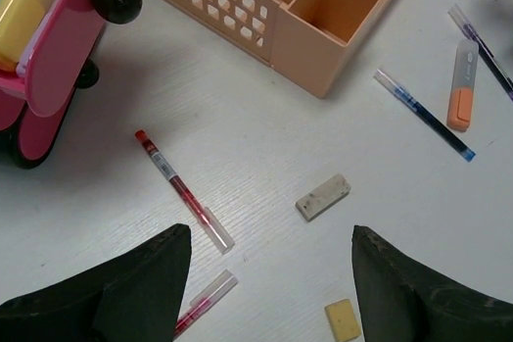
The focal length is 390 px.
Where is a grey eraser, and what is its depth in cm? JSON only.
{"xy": [323, 197], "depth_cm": 37.2}
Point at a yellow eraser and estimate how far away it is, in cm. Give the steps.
Location: (343, 321)
Edge pixels: (336, 301), (349, 340)
Apparent size = √((349 - 336)² + (340 - 301)²) = 41 px
Physical size ≈ 3.4 cm
Distance = focal length · physical size / apparent size = 390 · 3.4 / 41 = 32.3 cm
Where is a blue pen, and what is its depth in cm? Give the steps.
Location: (425, 115)
Edge pixels: (376, 71), (472, 158)
Apparent size = √((472 - 376)² + (158 - 71)²) = 130 px
Physical size ≈ 14.3 cm
Distance = focal length · physical size / apparent size = 390 · 14.3 / 130 = 42.9 cm
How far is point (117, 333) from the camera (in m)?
0.087
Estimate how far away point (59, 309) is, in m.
0.067
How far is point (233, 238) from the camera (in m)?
0.355
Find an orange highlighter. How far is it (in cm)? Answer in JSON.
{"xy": [460, 84], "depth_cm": 43.3}
